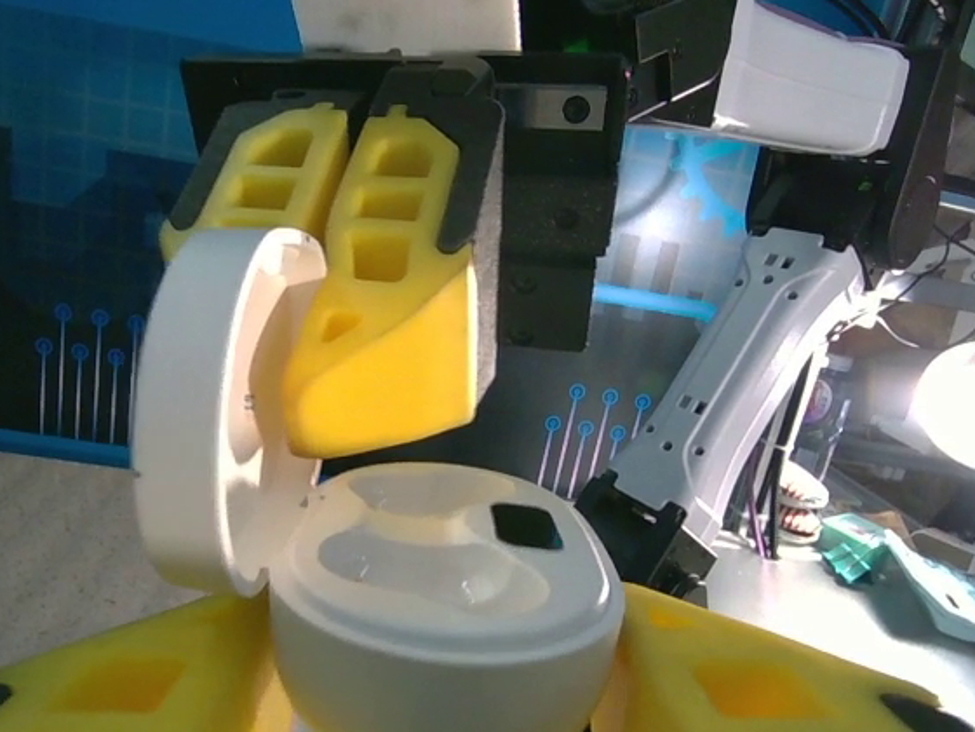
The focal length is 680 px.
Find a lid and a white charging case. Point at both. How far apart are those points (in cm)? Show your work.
Lid: pixel (242, 295), depth ≈ 7.6 cm
White charging case: pixel (448, 650), depth ≈ 6.2 cm
Gap across the image ≈ 4.1 cm
Depth gap = 7.6 - 6.2 = 1.4 cm
Distance = sqrt(gap across the image^2 + depth gap^2) = sqrt(4.1^2 + 1.4^2) = 4.3 cm
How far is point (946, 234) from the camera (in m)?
0.675
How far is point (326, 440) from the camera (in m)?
0.101
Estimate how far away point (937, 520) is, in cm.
103.3
